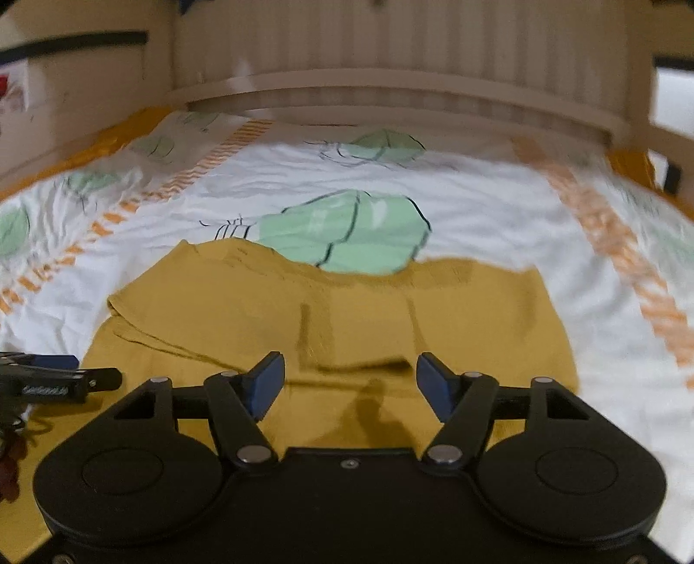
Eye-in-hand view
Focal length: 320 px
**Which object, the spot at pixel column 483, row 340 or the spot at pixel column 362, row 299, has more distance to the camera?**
The spot at pixel column 362, row 299.

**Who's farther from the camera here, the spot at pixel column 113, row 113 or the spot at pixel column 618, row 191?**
The spot at pixel column 113, row 113.

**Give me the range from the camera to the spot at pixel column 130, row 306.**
Around 0.258 m.

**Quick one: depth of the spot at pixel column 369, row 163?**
Around 0.657 m.

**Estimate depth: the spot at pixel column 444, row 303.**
Around 0.262 m.

